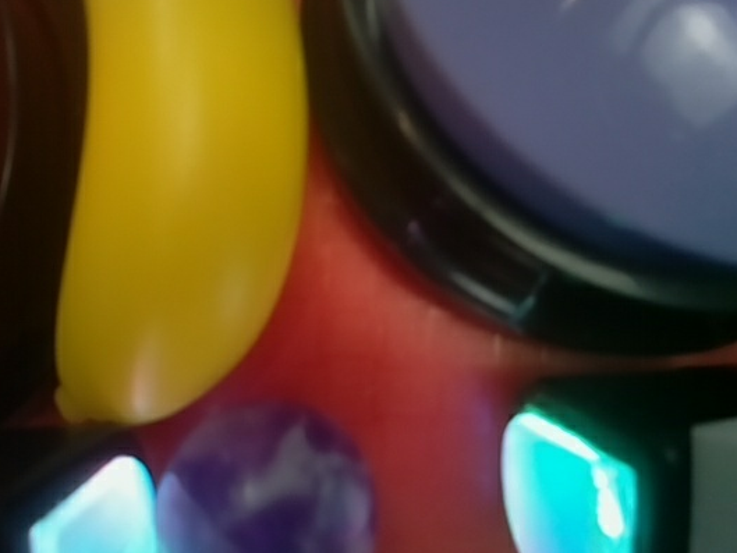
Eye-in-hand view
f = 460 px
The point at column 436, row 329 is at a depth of 67 mm.
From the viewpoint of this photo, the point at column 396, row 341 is 67 mm away.
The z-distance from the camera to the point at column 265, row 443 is 63 mm.
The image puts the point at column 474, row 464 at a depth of 66 mm.
